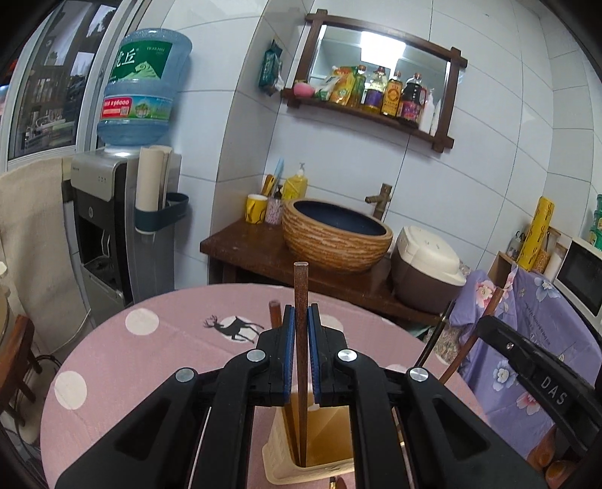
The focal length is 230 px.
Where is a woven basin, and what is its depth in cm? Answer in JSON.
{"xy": [333, 236], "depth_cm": 62.2}
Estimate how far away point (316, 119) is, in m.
0.90
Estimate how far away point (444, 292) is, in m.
0.55
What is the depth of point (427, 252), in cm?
54.1
